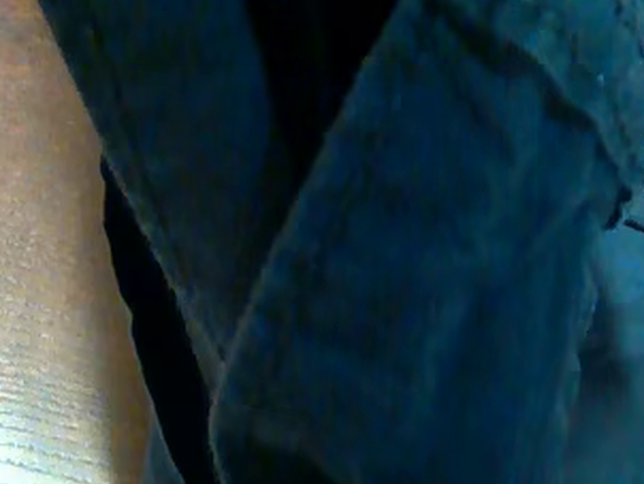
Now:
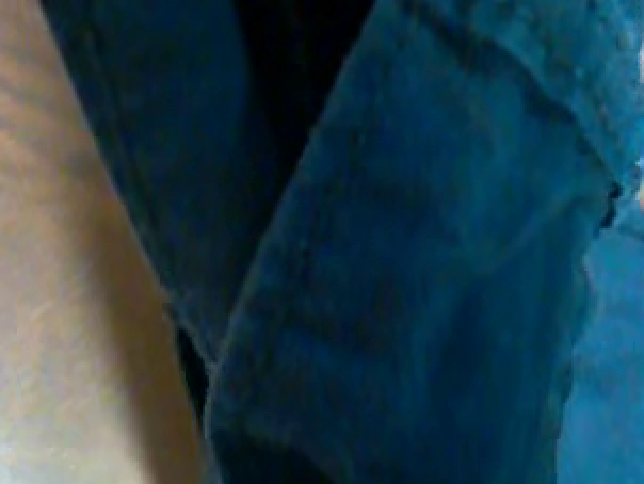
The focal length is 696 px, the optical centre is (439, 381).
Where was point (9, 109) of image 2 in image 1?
out of view
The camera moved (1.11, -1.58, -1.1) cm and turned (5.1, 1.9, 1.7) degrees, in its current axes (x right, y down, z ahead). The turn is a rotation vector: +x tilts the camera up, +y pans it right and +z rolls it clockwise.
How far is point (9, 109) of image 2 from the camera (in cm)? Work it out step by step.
In image 1: out of view, so can't triangulate
Depth by eye ≈ 23.4 cm
